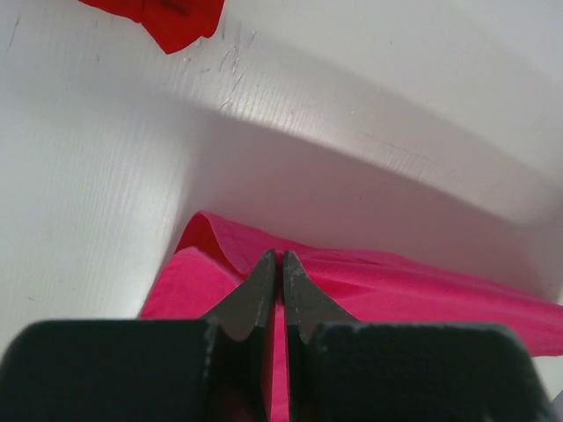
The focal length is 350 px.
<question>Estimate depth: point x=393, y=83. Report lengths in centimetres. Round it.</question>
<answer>Close to 29 centimetres.</answer>
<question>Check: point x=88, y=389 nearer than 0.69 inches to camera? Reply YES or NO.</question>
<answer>NO.</answer>
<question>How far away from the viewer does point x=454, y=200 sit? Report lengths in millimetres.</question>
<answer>I'd estimate 374 millimetres.</answer>
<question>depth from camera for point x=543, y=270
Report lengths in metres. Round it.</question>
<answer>That's 0.48 metres.</answer>
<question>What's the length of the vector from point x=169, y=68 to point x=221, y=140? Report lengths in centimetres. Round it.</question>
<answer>~6 centimetres</answer>
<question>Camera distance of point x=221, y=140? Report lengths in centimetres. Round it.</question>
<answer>Looks like 27 centimetres.</answer>
